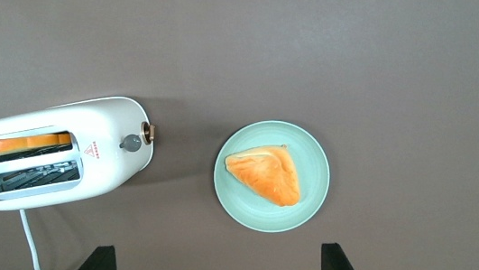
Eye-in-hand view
To grasp the toaster at <110, 147>, the jaws have to slide left.
The fingertips would draw even with the toaster at <110, 147> after a forward move of 308 mm.
